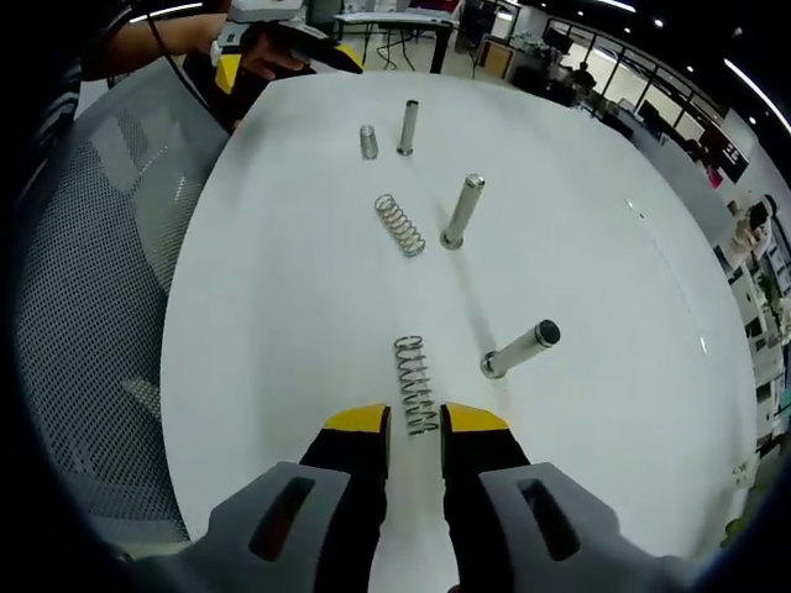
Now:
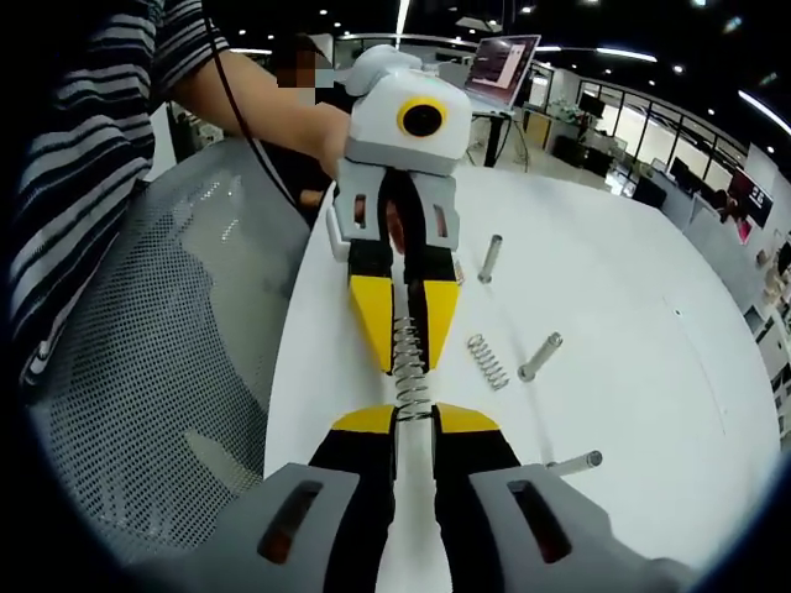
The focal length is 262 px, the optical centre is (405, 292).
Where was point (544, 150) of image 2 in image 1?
[503, 78]
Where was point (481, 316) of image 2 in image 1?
[397, 185]
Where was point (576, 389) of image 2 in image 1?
[518, 265]
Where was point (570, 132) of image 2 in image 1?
[532, 64]
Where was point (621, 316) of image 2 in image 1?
[572, 204]
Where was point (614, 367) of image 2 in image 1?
[567, 250]
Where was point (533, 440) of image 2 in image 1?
[463, 319]
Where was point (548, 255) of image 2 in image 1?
[484, 139]
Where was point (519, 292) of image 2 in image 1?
[446, 165]
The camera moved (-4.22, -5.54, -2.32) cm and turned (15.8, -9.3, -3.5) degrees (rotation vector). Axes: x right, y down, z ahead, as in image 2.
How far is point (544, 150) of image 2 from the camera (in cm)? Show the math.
Same point in image 1: (503, 78)
Lens distortion: too large to triangulate
Depth: about 368.2 cm
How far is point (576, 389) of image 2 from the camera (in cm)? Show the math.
Same point in image 1: (518, 265)
Lens distortion: too large to triangulate
Depth: about 19.5 cm
